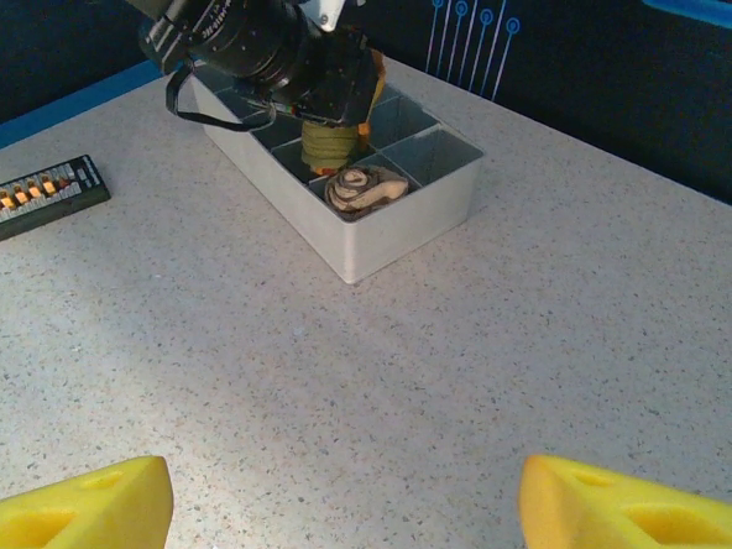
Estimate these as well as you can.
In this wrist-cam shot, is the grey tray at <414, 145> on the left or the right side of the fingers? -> Right
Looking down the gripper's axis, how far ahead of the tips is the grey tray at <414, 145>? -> 15.9 inches
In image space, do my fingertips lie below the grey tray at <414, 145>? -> Yes
